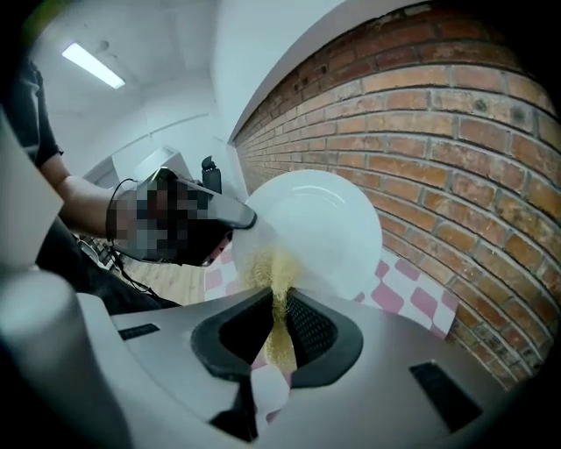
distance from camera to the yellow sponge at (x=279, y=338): 0.10m
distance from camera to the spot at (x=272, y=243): 0.14m
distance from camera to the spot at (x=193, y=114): 1.88m
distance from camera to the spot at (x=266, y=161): 1.17m
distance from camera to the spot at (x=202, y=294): 1.07m
